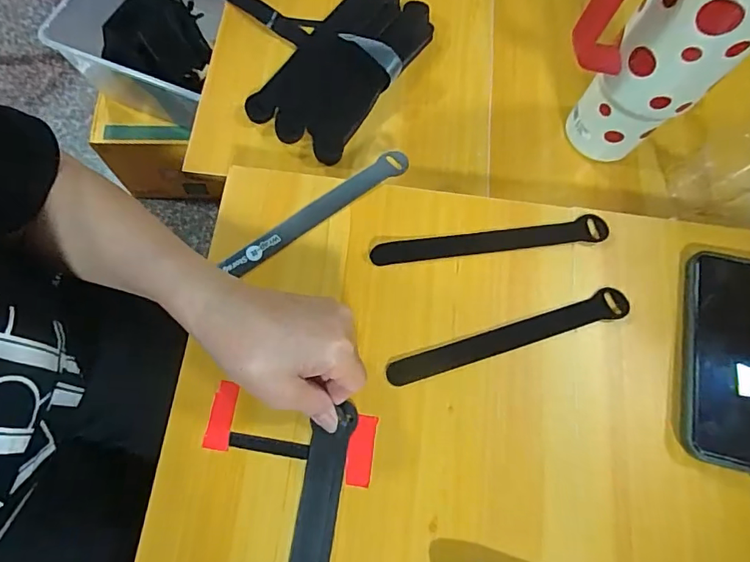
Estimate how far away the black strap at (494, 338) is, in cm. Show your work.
Edges: (385, 373), (627, 298)
True size: about 19.4 cm
Size in pixels = sqrt((627 - 385)^2 + (373 - 298)^2) = 253 px
Focal length: about 490 px
Distance = focal length * true size / size in pixels = 490 * 19.4 / 253 = 37.6 cm
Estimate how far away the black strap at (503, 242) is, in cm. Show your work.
Edges: (369, 251), (607, 226)
True size: about 19.6 cm
Size in pixels = sqrt((607 - 369)^2 + (251 - 226)^2) = 239 px
Distance = focal length * true size / size in pixels = 490 * 19.6 / 239 = 40.2 cm
